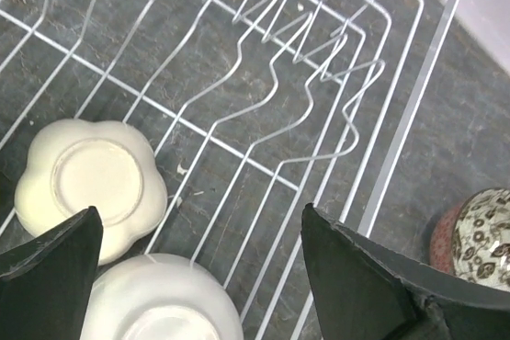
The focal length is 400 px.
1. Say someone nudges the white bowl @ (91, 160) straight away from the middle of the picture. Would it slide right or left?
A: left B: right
A
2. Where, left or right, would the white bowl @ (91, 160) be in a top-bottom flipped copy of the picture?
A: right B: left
B
